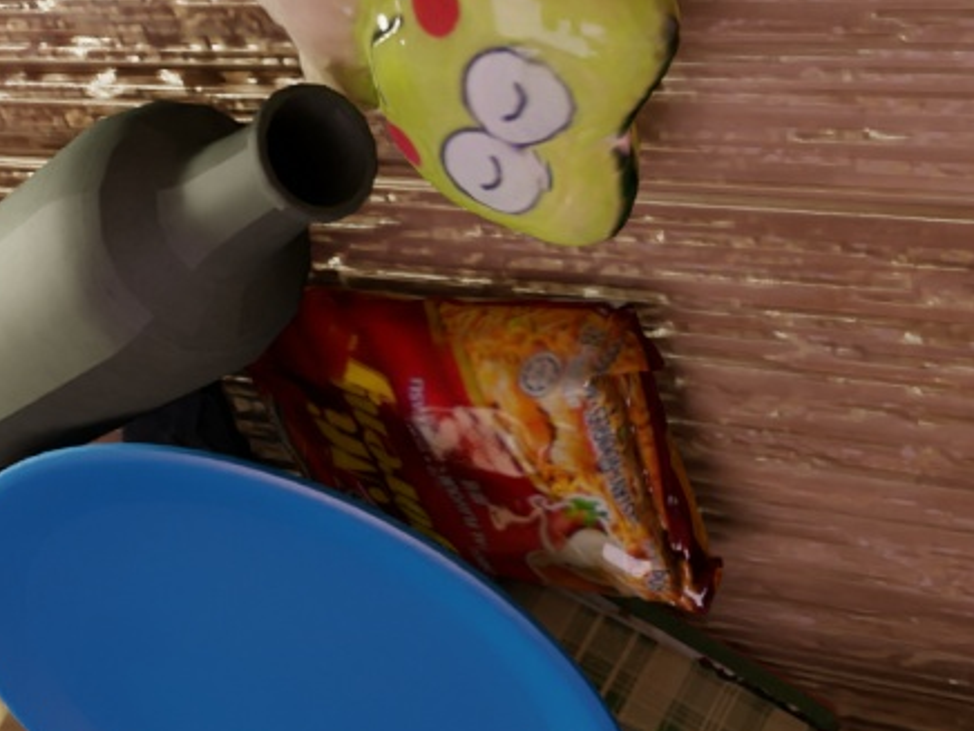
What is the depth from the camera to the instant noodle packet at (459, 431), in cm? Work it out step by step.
Edge pixels: (251, 380), (682, 467)
True span across the view ≈ 12.1 cm
Span in the image = sqrt((682 - 251)^2 + (467 - 380)^2) = 440 px
Focal length ≈ 2050 px
Distance from the camera = focal length * true span / span in the image = 2050 * 12.1 / 440 = 56.4 cm
